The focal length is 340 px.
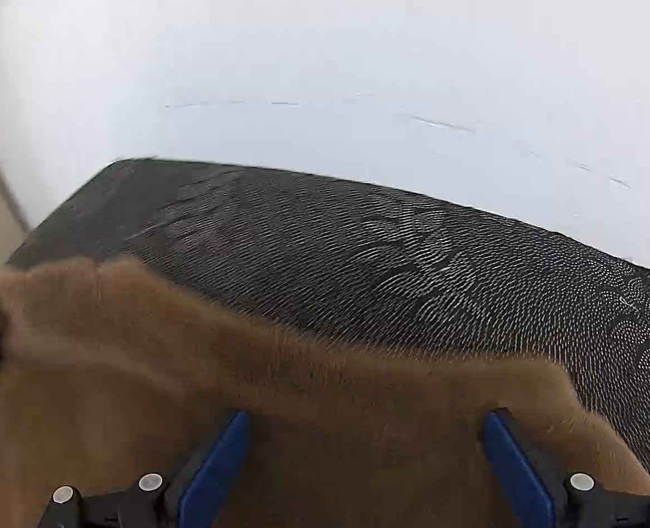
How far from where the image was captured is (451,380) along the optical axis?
10.9cm

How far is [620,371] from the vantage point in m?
0.101

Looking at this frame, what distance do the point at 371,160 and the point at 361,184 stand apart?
0.134 feet

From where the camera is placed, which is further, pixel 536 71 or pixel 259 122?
pixel 259 122

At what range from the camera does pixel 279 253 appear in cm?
15.7

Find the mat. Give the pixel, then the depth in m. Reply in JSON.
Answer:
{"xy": [528, 282], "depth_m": 0.139}

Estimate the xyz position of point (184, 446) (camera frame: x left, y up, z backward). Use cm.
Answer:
(4.9, -5.8, -9.7)

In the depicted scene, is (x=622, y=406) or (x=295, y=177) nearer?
(x=622, y=406)

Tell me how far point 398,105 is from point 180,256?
150 mm

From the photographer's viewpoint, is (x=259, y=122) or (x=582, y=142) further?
(x=259, y=122)

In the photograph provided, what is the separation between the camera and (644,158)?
5.12 inches

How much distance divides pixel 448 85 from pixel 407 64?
0.086 ft

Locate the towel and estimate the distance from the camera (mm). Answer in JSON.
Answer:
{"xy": [361, 482], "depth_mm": 89}

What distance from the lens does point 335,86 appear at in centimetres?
20.2

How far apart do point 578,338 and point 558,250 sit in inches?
2.26

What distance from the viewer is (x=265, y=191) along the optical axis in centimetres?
19.4

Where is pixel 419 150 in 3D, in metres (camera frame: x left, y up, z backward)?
(-0.058, 0.074, -0.207)

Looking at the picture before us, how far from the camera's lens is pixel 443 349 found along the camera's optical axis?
11.8 centimetres

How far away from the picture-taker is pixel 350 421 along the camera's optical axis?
10.3cm
